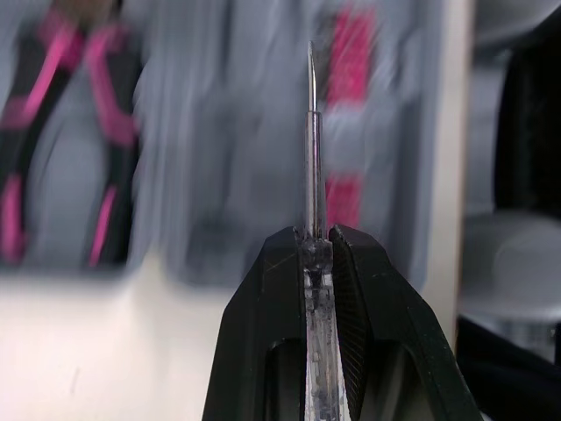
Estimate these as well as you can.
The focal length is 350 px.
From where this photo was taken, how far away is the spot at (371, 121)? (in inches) 6.5
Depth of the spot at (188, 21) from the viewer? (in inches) 5.9
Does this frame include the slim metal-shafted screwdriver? yep
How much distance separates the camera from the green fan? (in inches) no green fan in this image
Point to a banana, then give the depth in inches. can't see any banana
